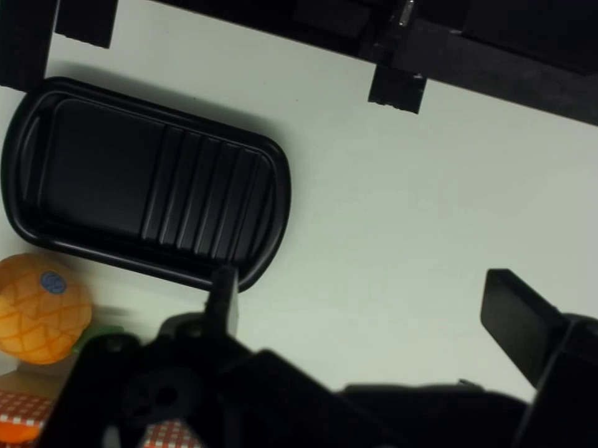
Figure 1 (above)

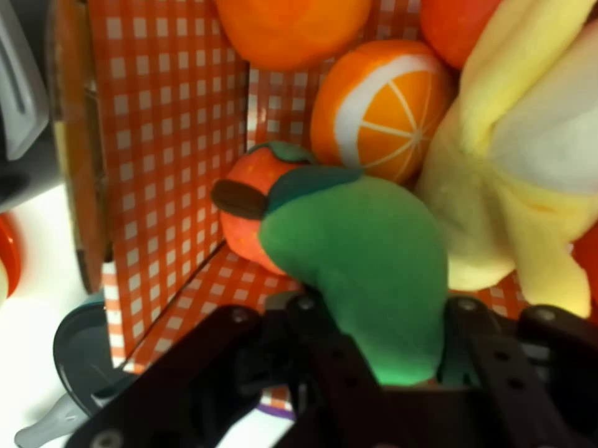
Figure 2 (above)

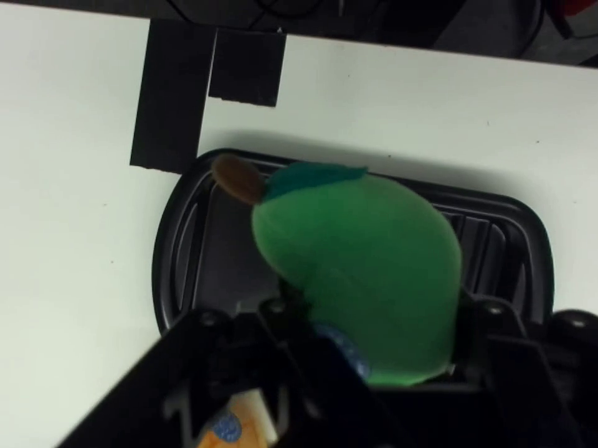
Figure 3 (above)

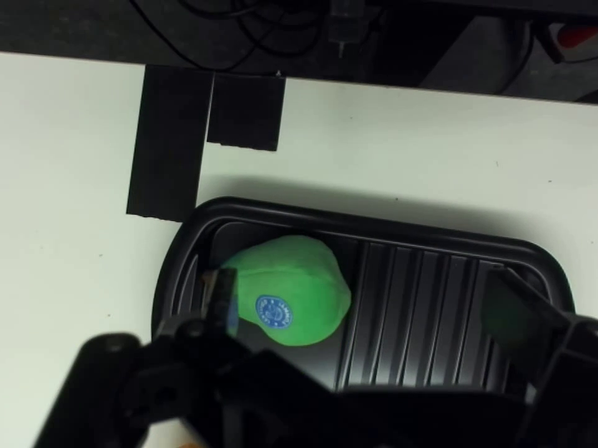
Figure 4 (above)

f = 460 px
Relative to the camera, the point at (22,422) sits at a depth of 33.1 cm.
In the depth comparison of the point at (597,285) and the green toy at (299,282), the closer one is the green toy at (299,282).
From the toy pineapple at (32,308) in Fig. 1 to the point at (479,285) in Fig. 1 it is 41.8 cm.
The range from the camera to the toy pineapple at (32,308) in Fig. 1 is 36.8 cm.
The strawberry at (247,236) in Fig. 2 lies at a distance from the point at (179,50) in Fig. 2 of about 7.4 cm.
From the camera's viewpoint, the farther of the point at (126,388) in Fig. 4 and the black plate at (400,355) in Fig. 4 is the black plate at (400,355) in Fig. 4.
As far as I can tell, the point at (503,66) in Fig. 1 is 105.0 cm from the camera.
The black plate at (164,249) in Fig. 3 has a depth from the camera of 30.7 cm.
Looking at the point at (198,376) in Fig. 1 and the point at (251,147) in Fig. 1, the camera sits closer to the point at (198,376) in Fig. 1.
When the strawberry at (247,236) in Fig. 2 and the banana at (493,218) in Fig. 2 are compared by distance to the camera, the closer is the banana.
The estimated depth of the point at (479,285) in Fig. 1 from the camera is 47.4 cm.
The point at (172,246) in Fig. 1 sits 43.8 cm from the camera.
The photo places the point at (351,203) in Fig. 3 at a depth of 13.9 cm.
